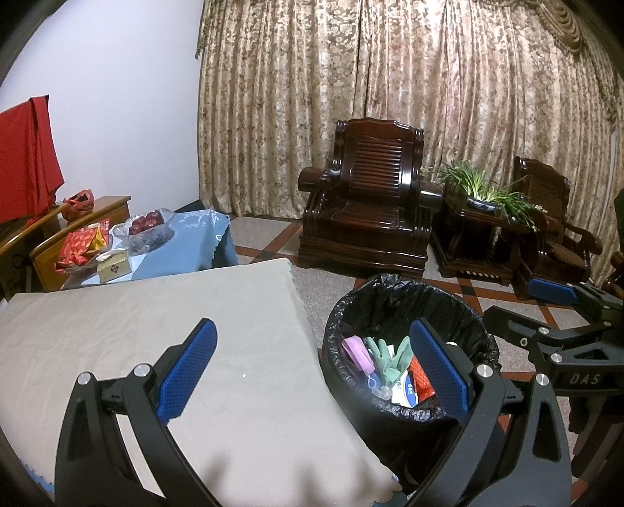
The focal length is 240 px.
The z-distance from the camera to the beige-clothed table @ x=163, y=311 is 462 mm.
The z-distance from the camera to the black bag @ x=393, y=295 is 511 mm.
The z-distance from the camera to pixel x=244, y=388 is 328 mm.
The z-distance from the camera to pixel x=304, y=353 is 397 mm.
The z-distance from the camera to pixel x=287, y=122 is 1978 mm.
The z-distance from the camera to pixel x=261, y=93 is 1875 mm.
